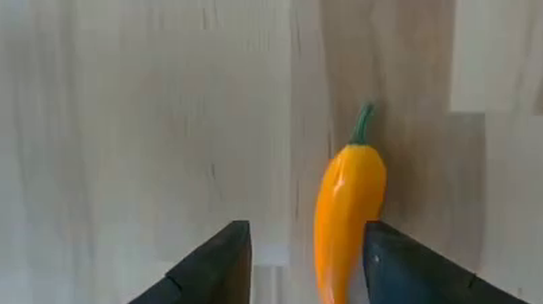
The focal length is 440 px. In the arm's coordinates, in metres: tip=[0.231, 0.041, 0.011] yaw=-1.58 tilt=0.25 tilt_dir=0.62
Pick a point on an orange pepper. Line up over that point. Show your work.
Orange pepper: at (348, 230)
Going straight down, the gripper lands at: (315, 229)
Offset right in the picture ≈ 0.009 m
Offset up in the picture ≈ 0.000 m
Picture right, in the arm's axes = (cos(yaw), sin(yaw)) = (cos(-1.58), sin(-1.58)) = (-0.009, -1.000)
Picture up, in the arm's axes = (-sin(yaw), cos(yaw)) = (1.000, -0.009)
Move = offset right · picture right + offset up · picture up = 0.009 · (-0.009, -1.000) + 0.000 · (1.000, -0.009) = (0.000, -0.009) m
New position = tip + move = (0.231, 0.041) + (0.000, -0.009) = (0.231, 0.032) m
Distance to move = √(0.000² + (-0.009)²) = 0.009 m
Lined up to begin with (within 0.02 m)? 0.009 < 0.02, so yes
